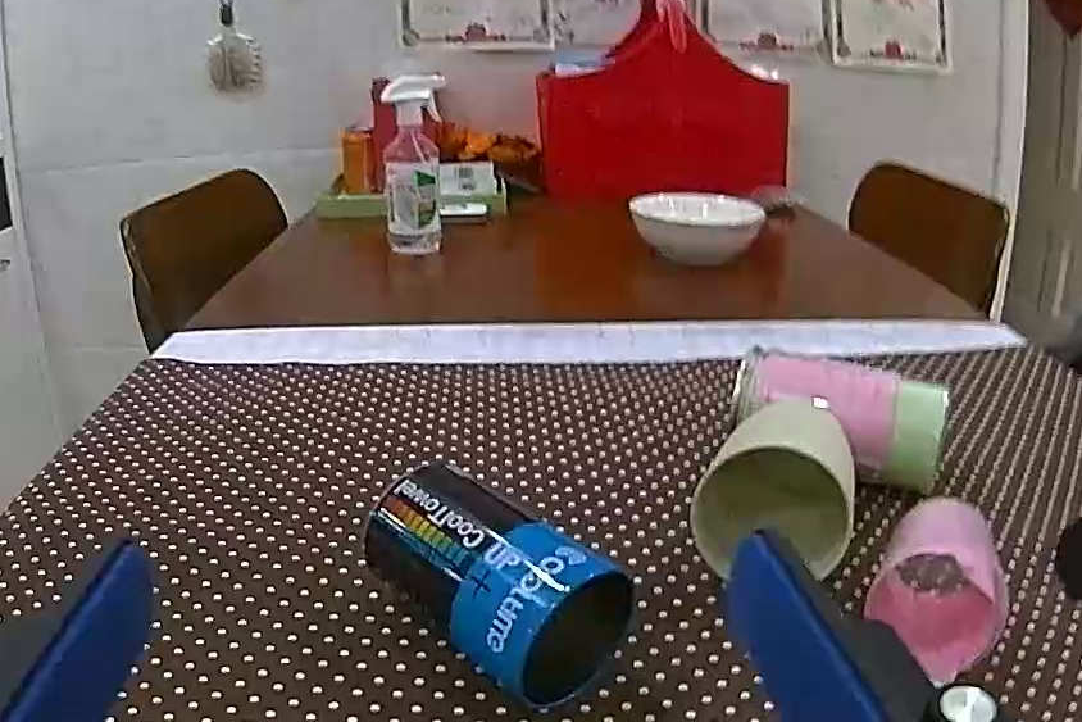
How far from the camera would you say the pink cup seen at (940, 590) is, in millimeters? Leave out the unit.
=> 325
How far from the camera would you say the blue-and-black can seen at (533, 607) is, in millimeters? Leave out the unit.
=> 275
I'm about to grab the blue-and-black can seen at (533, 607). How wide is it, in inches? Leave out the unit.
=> 2.4
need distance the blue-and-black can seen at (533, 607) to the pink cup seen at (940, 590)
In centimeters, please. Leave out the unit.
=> 22.7
